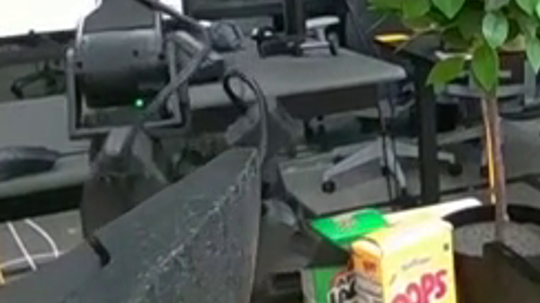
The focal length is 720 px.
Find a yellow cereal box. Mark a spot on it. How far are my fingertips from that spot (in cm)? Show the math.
Where the fingertips would meet: pixel (432, 174), depth ≈ 10.9 cm
Yellow cereal box: pixel (412, 295), depth ≈ 57.3 cm
Forward = object depth − fingertip depth = 57.3 − 10.9 = 46.4 cm
Right of the fingertips ≈ 2.9 cm
Down from the fingertips ≈ 17.6 cm
Straight-line distance = √(forward² + right² + down²) = √(46.4² + 2.9² + 17.6²) = 49.7 cm
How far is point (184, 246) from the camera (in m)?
0.072
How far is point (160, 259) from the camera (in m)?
0.068
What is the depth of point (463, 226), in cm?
66.9
